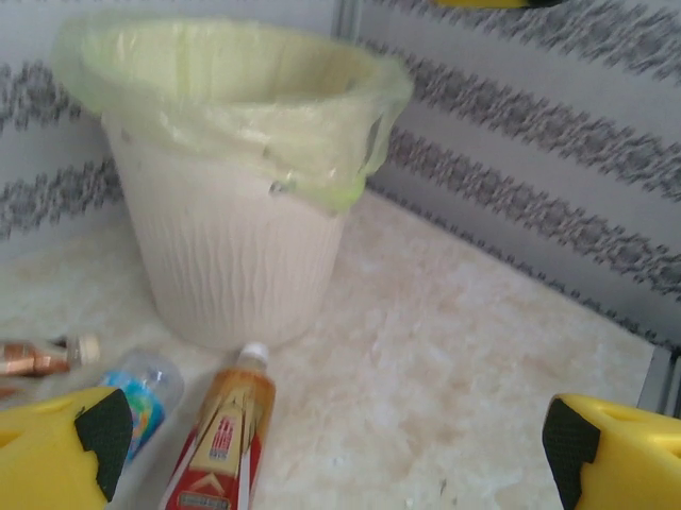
gripper tip distance to the gold-and-red bottle located at column 216, row 470 (mm):
274
